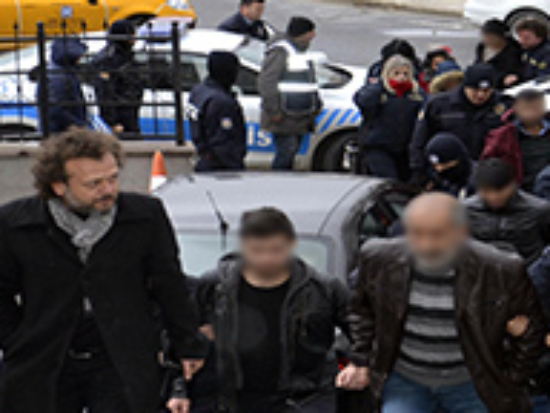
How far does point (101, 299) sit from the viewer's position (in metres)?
5.54

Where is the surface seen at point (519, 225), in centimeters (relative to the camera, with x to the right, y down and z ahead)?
(106, 8, 705)

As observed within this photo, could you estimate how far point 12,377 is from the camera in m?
5.62

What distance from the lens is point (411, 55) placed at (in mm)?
11588

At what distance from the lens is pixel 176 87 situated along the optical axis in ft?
38.6

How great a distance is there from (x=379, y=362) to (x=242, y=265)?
0.63 metres

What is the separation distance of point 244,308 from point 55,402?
2.68 ft

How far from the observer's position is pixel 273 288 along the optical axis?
237 inches

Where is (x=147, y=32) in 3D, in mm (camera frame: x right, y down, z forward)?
(-973, -1323, 12423)

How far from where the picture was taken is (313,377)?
20.6 ft

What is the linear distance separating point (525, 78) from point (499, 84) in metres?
0.36

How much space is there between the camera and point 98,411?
18.9 ft

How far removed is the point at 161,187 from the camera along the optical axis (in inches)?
341

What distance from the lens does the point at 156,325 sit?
576 centimetres

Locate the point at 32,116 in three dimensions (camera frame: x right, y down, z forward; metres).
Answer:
(-1.86, -0.69, 12.50)

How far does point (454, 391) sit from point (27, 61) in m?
8.71

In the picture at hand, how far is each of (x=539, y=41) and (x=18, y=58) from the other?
435 centimetres

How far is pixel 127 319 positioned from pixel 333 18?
1923cm
